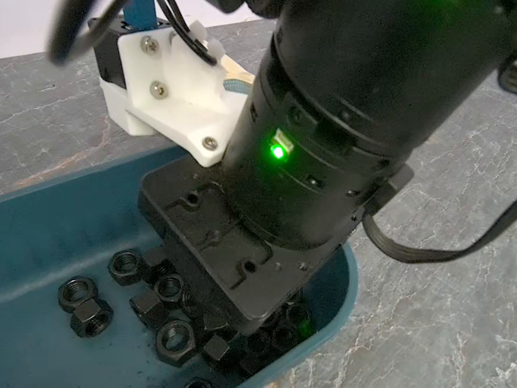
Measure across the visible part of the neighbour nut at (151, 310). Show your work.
Real size ≈ 2.4 cm
Opposite edges: (138, 293), (161, 324)
Size in the image = √((161 − 138)² + (324 − 293)²) = 39 px
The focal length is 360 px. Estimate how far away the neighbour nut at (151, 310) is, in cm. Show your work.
Distance from the camera = focal length × real size / size in the image = 360 × 2.4 / 39 = 22.2 cm
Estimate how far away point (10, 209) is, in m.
0.206
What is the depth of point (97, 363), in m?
0.219
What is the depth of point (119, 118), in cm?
16.9
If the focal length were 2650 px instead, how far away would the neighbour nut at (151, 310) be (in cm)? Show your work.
Distance from the camera = focal length × real size / size in the image = 2650 × 2.4 / 39 = 163.1 cm
